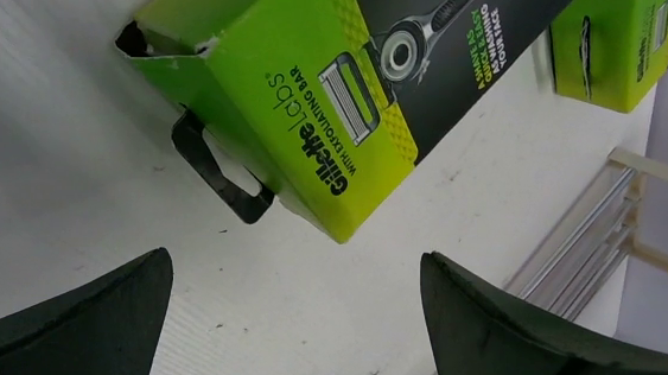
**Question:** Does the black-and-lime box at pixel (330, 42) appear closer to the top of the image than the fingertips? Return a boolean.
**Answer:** True

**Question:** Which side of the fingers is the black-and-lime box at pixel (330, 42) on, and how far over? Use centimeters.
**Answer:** Right by 1 centimetre

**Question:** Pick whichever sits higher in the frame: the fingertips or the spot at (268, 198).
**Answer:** The spot at (268, 198)

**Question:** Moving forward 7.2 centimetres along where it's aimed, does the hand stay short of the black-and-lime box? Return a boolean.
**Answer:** False

